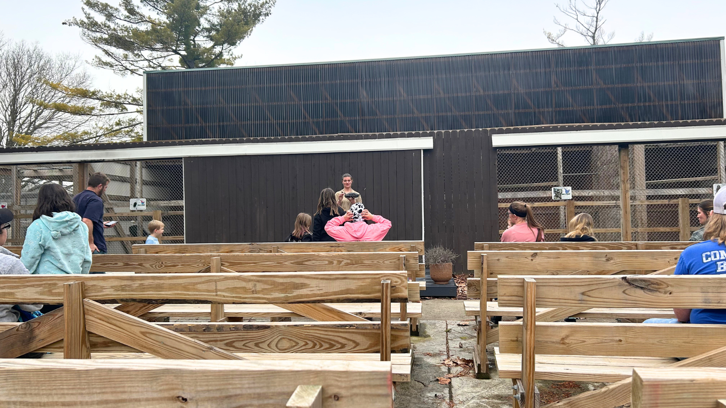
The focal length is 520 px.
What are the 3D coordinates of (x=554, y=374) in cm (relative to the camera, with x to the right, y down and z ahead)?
(96, 86, 260)

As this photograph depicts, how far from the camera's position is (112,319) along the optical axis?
7.27 feet

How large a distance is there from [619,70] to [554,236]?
508 centimetres

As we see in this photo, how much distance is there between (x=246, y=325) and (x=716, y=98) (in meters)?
13.5

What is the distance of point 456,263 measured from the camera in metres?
10.4

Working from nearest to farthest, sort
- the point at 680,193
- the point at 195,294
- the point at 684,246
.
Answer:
the point at 195,294 → the point at 684,246 → the point at 680,193

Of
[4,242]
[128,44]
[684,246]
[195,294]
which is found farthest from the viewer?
[128,44]

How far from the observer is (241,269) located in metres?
3.88

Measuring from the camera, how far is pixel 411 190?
10523 mm

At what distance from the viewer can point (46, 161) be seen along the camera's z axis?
1119 cm

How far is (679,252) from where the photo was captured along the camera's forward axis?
390 centimetres

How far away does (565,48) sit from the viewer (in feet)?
41.9

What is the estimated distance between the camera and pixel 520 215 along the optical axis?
19.3ft

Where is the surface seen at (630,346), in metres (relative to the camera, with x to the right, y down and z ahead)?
(1.23, 0.65, 2.38)

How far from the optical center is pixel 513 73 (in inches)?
519

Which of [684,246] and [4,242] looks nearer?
[4,242]

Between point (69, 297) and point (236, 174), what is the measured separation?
8.97 metres

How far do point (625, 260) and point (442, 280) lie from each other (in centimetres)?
461

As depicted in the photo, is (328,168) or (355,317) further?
(328,168)

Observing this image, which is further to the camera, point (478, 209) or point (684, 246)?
point (478, 209)

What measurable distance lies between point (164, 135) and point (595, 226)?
11475 millimetres

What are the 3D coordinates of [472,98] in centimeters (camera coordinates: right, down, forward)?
(281, -270, 1330)

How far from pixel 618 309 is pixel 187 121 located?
42.5 feet
